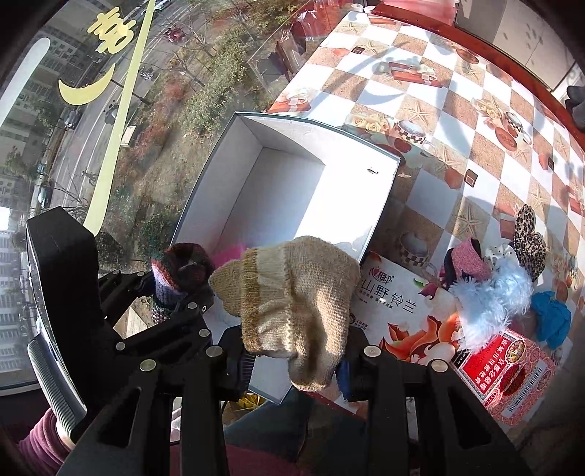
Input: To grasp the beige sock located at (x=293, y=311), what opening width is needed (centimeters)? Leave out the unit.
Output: 5.6
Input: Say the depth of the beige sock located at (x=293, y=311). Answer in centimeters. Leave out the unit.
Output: 8.4
